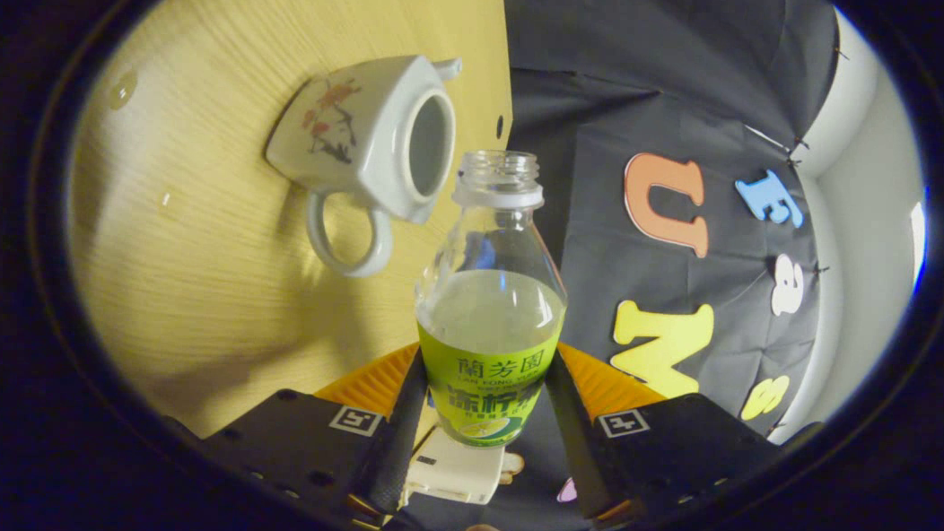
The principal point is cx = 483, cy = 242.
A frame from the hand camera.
Q: Estimate the offset from the camera to the green label in metres, expressed along x right, y down, z forward.
A: [-0.001, 0.063, 0.102]
Q: xyz of the bottle relative to the camera, in metres, axes x right, y down, z forward.
A: [0.000, 0.017, 0.095]
